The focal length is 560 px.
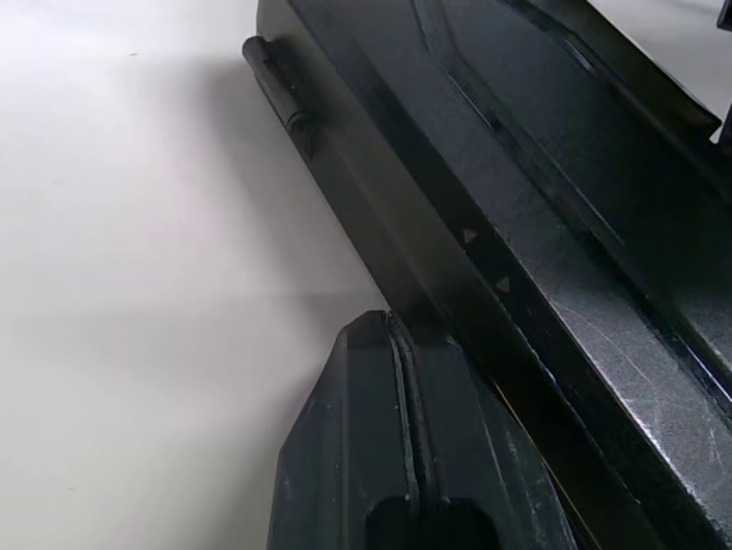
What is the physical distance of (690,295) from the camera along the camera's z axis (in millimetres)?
78

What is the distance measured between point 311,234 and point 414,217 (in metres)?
0.033

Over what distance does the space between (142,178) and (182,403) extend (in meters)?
0.050

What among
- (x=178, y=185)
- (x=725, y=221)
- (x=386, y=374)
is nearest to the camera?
(x=386, y=374)

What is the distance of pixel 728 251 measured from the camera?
86 millimetres

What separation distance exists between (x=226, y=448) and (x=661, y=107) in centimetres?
10.0

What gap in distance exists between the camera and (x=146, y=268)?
0.100 metres

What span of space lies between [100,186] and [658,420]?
10.3 centimetres

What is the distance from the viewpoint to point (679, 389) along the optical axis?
0.226ft

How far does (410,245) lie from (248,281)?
0.033m

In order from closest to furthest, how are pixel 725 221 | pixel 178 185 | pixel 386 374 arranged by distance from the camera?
pixel 386 374
pixel 725 221
pixel 178 185

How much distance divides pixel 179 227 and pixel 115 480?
49 mm

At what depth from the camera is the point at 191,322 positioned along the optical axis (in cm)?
9.6

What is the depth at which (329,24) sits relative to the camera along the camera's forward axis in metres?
0.104

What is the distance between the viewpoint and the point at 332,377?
0.071m

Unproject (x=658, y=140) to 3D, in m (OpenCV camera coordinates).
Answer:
(0.051, -0.024, 0.100)

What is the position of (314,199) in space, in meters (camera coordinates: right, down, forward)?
(-0.011, -0.016, 0.120)

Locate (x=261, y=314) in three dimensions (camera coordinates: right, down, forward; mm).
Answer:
(-19, 7, 101)

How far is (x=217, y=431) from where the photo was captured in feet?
0.282

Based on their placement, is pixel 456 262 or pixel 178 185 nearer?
pixel 456 262

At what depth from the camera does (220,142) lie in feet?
0.403

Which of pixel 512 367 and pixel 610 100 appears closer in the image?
pixel 512 367
